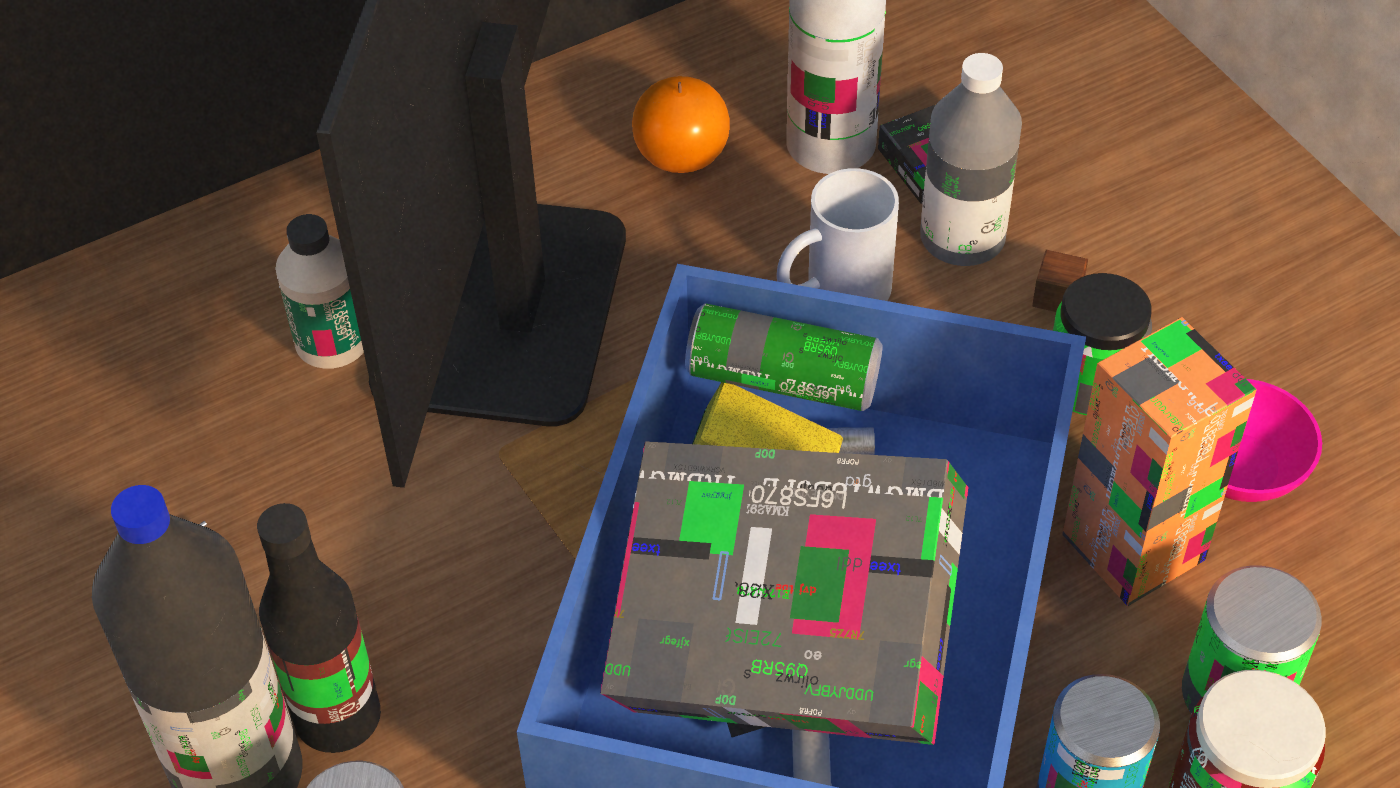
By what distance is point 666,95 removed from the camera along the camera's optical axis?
177.0 centimetres

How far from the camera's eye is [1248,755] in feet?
4.409

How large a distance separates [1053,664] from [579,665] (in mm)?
333

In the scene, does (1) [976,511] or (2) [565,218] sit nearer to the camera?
(1) [976,511]

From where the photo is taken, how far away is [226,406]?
167.1 cm

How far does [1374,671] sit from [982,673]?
0.273m

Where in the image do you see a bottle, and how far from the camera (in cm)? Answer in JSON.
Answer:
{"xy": [970, 167], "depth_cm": 166.0}

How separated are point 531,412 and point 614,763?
37.2 cm

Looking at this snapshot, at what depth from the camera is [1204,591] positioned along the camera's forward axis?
5.098 feet

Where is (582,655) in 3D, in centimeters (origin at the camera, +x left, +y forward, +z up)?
(7.9, 146.7, -17.6)

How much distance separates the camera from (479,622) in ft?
5.076

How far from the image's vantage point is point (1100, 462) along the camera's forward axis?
4.874 feet

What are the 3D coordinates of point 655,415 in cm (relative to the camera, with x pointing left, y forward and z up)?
(3.2, 156.8, -1.5)

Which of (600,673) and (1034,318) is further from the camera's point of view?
(1034,318)

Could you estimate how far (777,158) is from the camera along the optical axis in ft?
5.991

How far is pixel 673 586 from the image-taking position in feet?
4.607

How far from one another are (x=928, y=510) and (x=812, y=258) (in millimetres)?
380

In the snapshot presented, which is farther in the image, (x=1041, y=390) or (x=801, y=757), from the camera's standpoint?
(x=1041, y=390)
